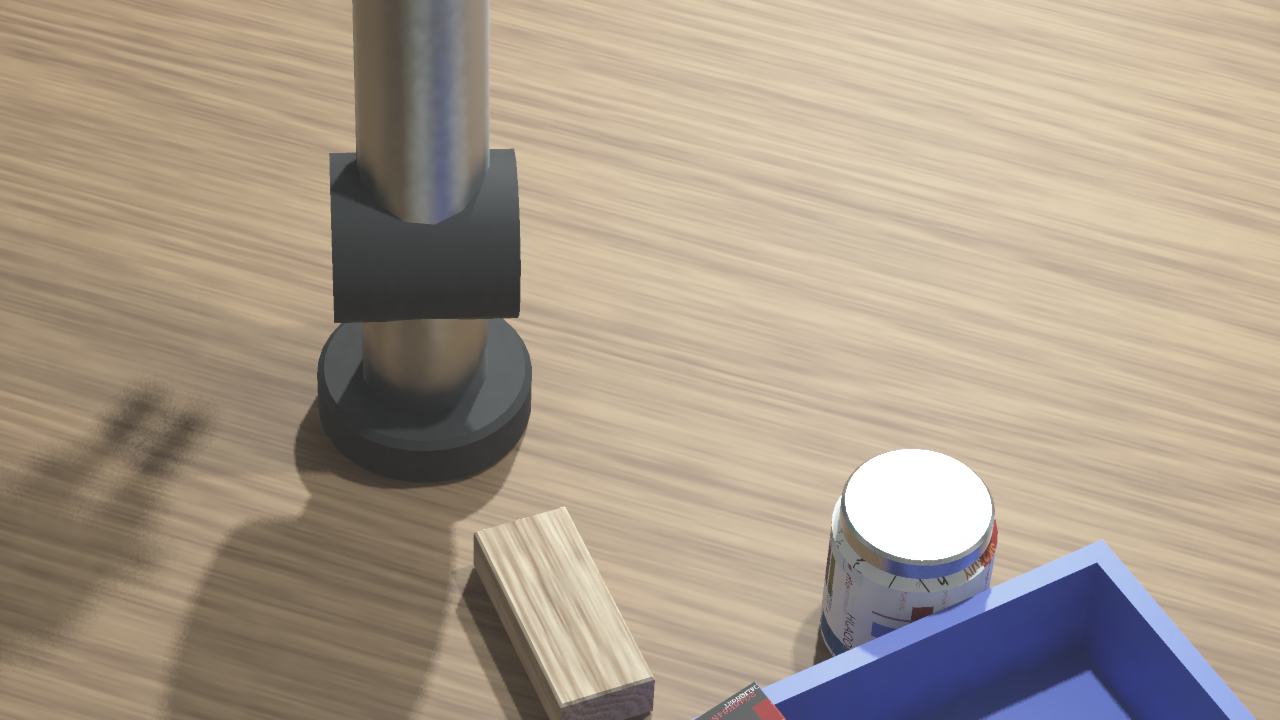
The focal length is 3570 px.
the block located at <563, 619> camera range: 6.4 ft.
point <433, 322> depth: 6.5 ft.
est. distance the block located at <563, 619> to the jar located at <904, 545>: 0.6 ft.
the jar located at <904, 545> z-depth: 6.2 ft.
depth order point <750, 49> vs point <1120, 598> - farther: Point <750, 49>.
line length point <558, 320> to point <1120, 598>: 1.3 ft.
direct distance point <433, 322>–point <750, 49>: 1.4 ft.
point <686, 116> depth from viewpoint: 7.4 ft.
